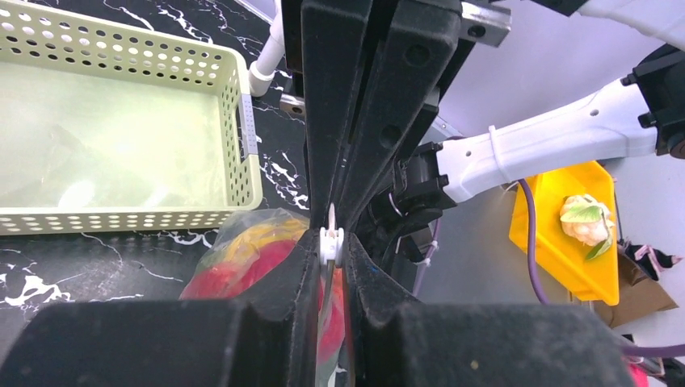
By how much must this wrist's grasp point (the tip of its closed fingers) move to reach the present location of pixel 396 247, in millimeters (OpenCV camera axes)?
(93, 59, 376)

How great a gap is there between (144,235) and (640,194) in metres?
2.749

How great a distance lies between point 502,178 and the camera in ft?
1.267

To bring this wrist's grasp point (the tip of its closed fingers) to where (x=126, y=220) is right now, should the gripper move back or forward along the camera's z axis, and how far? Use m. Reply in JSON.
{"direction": "forward", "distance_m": 0.174}

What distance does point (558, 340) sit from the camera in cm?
3.1

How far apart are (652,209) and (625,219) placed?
0.140m

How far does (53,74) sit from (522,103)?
70.5 cm

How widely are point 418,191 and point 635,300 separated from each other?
199.2cm

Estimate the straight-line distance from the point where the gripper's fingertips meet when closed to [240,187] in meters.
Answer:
0.266

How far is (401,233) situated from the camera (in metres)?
0.512

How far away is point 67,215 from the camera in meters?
0.287

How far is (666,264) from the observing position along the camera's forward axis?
1.758m

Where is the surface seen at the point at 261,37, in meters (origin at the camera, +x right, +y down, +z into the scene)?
(-0.122, -0.260, 0.565)

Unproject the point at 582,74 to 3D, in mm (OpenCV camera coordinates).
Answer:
(401, -200, 563)

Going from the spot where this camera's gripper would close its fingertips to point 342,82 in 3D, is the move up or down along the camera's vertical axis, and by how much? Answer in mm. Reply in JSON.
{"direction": "up", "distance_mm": 58}

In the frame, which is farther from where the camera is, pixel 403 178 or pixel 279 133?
pixel 279 133

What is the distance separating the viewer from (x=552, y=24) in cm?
52.3

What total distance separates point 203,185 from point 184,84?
0.453 ft

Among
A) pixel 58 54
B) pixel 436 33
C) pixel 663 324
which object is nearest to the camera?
pixel 436 33

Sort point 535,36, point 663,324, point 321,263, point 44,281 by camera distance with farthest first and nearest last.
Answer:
point 663,324, point 535,36, point 44,281, point 321,263

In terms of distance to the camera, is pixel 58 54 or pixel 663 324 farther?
pixel 663 324

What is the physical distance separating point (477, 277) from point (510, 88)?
34.3cm

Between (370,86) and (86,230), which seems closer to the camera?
(370,86)

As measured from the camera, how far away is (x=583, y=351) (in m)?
0.030

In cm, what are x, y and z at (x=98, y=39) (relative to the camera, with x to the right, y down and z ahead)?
(-25.2, -16.6, 36.5)

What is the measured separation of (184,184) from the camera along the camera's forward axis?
40.9 centimetres

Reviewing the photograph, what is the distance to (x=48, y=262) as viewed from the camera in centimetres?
32.1
